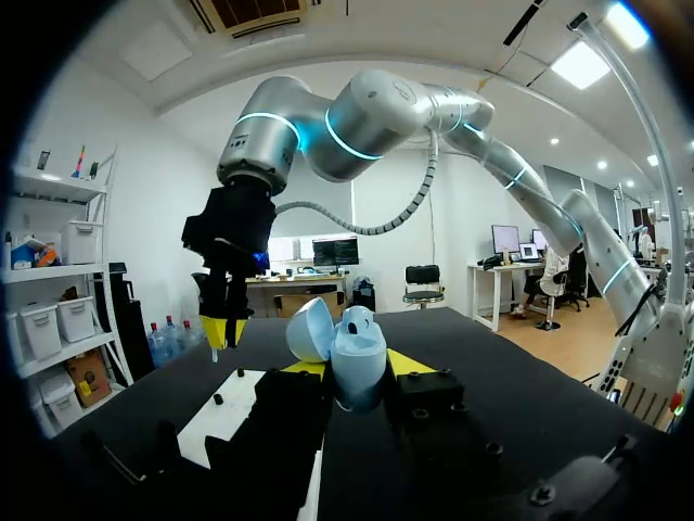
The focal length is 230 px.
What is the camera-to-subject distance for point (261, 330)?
555mm

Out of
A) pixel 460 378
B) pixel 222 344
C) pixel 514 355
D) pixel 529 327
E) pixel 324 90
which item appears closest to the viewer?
pixel 222 344

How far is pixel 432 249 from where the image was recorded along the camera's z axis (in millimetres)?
2827

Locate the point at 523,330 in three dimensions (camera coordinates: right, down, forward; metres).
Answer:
(1.733, 0.686, 1.866)

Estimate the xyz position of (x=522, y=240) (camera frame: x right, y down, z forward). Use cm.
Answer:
(228.9, -34.2, 257.7)

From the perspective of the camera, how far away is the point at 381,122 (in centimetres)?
20.0

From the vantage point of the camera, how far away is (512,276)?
2561 millimetres

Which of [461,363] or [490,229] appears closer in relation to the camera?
[461,363]

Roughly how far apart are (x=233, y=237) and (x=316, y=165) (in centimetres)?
14.8

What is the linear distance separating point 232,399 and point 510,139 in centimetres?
361.1

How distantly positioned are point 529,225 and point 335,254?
2786 millimetres

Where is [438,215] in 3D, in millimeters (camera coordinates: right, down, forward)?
(1057, -648, 2817)

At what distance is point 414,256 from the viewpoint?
2.833 meters

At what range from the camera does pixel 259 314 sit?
8.996ft

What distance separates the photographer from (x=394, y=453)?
15.6 centimetres

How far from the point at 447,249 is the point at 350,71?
2340mm

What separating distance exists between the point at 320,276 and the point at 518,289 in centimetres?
260.8

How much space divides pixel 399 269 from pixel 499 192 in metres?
1.757

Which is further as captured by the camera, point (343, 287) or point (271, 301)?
point (271, 301)

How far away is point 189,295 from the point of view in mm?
2072

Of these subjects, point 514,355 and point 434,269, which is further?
point 434,269

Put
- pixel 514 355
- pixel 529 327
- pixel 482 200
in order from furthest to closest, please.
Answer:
pixel 482 200
pixel 529 327
pixel 514 355

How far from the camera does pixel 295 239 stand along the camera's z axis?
2.906 m
